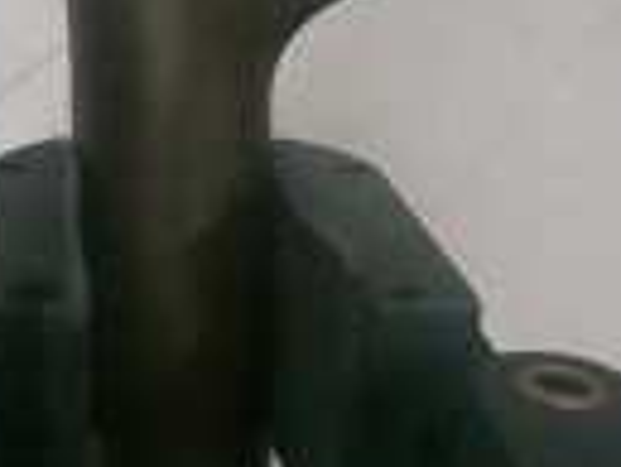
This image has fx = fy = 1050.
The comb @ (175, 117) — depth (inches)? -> 3.6 in from the camera.
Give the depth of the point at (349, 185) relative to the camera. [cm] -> Its depth is about 10.3 cm.
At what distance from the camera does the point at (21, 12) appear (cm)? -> 24.5 cm.
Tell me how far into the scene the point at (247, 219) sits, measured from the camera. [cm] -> Approximately 9.7 cm.
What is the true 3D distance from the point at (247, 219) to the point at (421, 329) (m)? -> Roughly 0.021 m in a straight line.
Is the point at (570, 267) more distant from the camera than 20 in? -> No.
